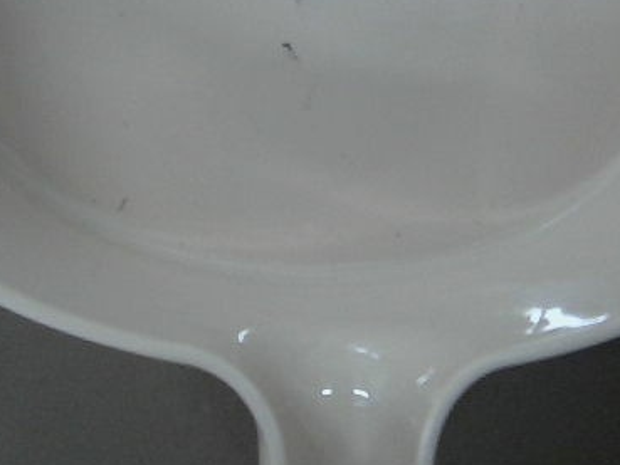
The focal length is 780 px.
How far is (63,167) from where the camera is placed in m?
0.18

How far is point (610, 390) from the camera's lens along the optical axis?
243 mm

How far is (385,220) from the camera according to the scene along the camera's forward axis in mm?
189

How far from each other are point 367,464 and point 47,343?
12.5 centimetres

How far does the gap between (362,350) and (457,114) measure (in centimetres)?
6.6

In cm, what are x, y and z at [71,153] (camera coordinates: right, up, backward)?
(-5.7, 1.9, -18.4)

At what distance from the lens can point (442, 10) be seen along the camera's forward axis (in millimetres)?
191

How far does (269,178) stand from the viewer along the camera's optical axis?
0.19 m

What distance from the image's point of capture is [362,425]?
154 mm

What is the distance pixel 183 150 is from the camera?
188mm

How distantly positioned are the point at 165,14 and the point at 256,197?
0.05m

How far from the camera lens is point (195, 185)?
0.19 m

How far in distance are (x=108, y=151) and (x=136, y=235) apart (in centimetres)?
2.2

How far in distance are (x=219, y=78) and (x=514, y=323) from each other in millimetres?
90

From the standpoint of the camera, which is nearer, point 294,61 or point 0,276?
point 0,276

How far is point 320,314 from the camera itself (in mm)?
170

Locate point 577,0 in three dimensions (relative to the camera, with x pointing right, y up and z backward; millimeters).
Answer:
(65, 57, -193)

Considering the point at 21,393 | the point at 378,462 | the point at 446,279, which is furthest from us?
the point at 21,393

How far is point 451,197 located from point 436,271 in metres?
0.02

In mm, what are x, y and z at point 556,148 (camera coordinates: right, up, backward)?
(60, 20, -192)

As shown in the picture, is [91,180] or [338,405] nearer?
[338,405]

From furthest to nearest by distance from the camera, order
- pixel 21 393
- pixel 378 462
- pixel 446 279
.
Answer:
pixel 21 393, pixel 446 279, pixel 378 462

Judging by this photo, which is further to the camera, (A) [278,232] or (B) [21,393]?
(B) [21,393]
